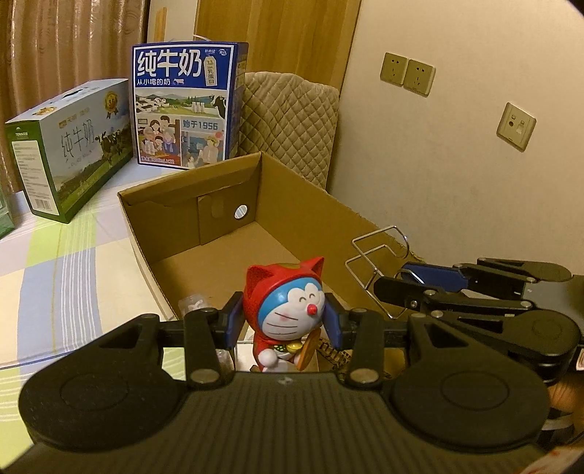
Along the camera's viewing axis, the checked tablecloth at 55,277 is 30 centimeters out.
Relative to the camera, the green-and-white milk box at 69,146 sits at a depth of 35 centimeters.
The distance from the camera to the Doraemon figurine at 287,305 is 13 centimeters.
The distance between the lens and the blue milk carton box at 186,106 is 47 centimeters.
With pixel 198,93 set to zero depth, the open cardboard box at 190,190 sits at -12 centimeters.
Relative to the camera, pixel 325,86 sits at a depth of 72 centimeters.
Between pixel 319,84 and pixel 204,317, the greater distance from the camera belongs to pixel 319,84.
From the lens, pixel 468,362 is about 6 centimeters away.
